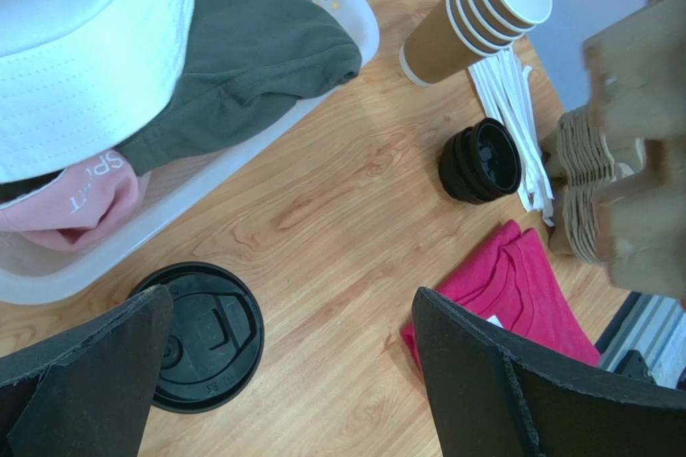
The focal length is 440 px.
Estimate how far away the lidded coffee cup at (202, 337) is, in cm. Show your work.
True size ≈ 8.8 cm
Edge pixels: (188, 261), (216, 407)
Apparent size = √((216 - 188)² + (407 - 261)²) = 149 px
Depth = focal length · true size / apparent size = 440 · 8.8 / 149 = 26.0 cm
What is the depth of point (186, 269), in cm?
26.4
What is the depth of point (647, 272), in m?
0.30
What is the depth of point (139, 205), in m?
0.26
